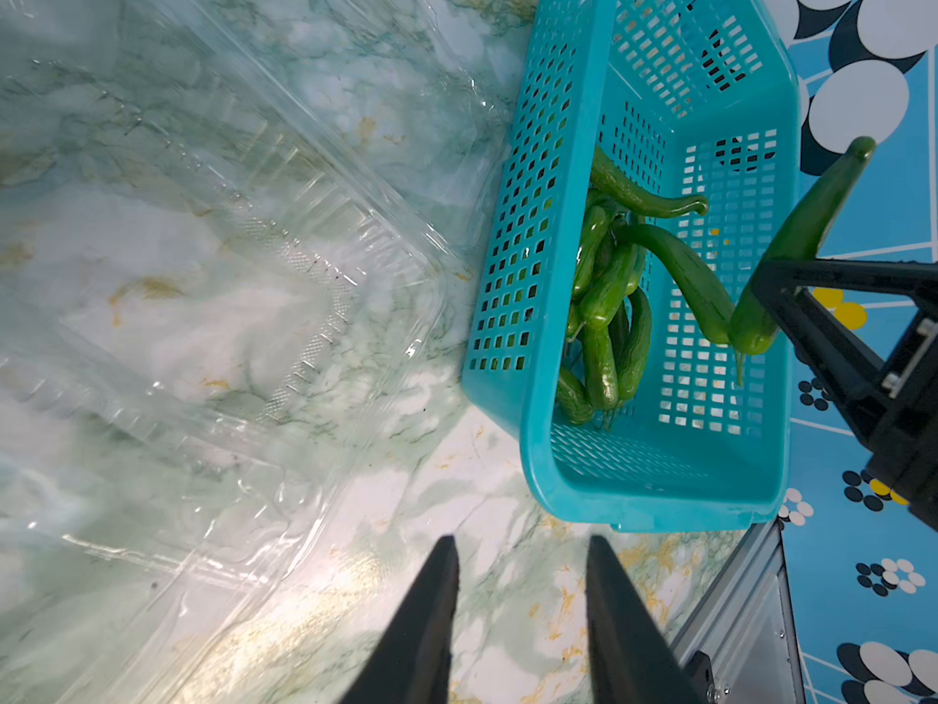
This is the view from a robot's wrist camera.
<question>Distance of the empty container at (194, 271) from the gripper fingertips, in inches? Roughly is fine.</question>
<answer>~7 inches</answer>
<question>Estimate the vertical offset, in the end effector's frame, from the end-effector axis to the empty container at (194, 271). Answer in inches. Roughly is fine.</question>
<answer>1 inch up</answer>
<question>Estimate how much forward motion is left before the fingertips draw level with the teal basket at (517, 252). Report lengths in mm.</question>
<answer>~150 millimetres</answer>
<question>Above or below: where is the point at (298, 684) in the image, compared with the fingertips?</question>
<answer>Below</answer>
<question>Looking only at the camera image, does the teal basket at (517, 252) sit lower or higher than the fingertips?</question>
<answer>Higher</answer>
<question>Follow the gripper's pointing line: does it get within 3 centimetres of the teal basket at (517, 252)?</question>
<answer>Yep</answer>
